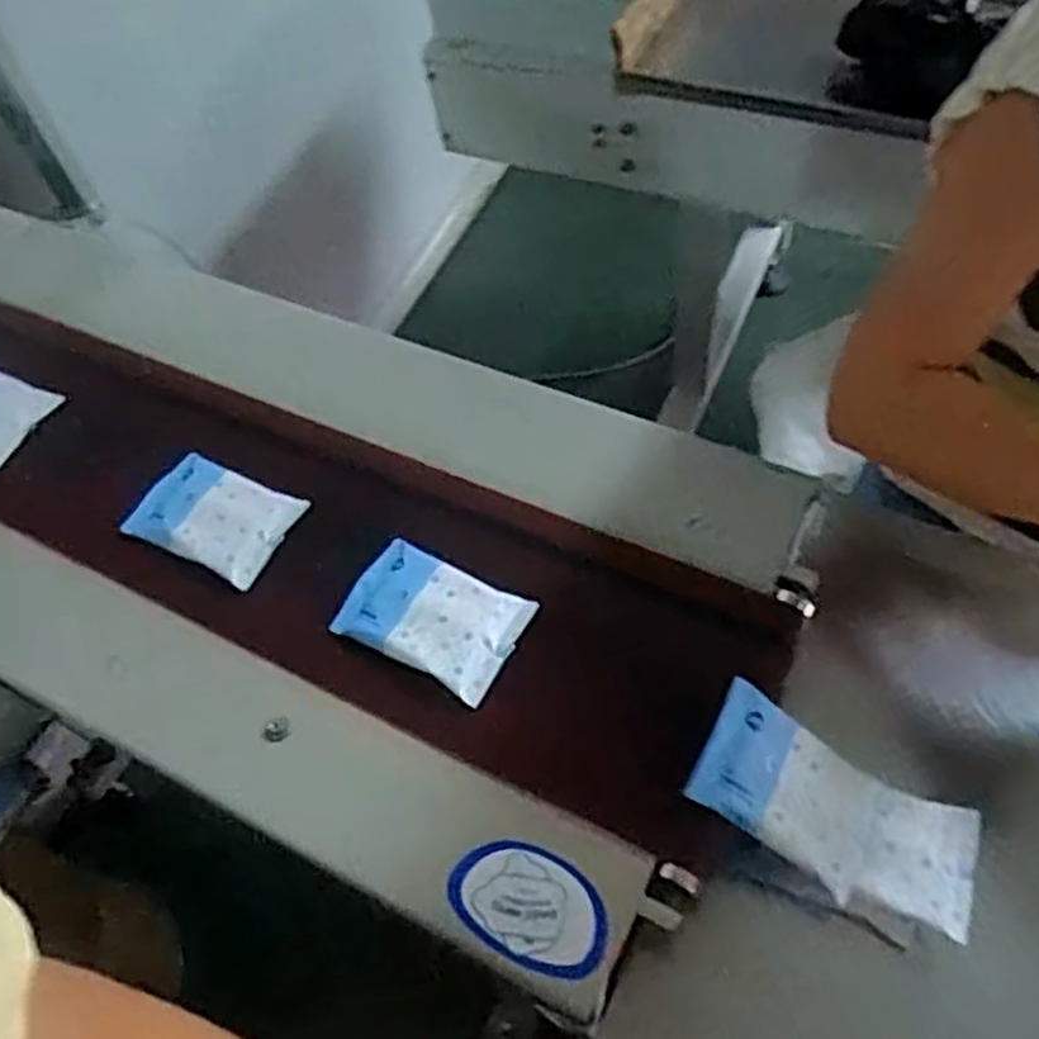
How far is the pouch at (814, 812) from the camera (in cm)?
57.9
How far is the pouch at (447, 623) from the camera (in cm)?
65.5
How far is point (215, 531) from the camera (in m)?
0.717
